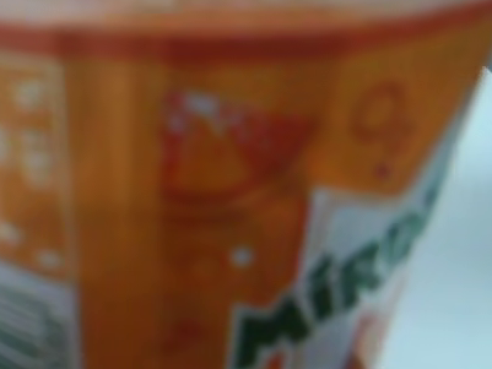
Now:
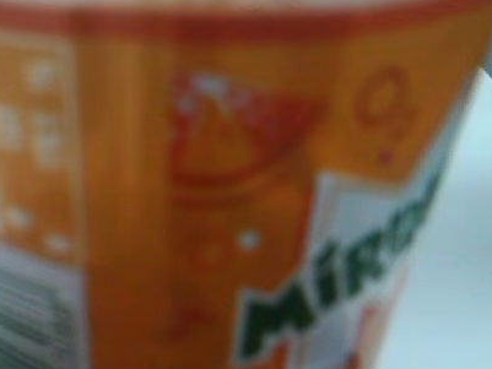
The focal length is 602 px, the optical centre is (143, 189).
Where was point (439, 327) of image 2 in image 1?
[440, 328]
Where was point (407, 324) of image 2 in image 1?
[407, 324]
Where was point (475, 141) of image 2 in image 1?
[476, 139]
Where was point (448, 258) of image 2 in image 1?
[449, 257]
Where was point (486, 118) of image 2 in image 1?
[487, 116]
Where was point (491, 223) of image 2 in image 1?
out of view
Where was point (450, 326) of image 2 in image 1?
[451, 326]
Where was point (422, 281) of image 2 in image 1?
[422, 281]
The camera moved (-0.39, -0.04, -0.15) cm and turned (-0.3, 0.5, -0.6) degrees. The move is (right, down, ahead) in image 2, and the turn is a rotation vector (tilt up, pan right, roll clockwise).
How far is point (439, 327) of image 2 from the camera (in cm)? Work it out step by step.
Match in image 1: (440, 328)
Lens distortion: small
Without the rotation = (440, 328) rotated by (0.3, -0.5, 0.6) degrees = (432, 327)
Parallax in x = 432 - 439 = -7 px, too small to triangulate
Depth ≈ 23.5 cm
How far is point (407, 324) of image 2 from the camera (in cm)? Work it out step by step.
Match in image 1: (407, 324)
Lens distortion: small
Without the rotation = (407, 324) rotated by (0.3, -0.5, 0.6) degrees = (399, 323)
Parallax in x = 399 - 407 = -8 px, too small to triangulate
Depth ≈ 23.7 cm
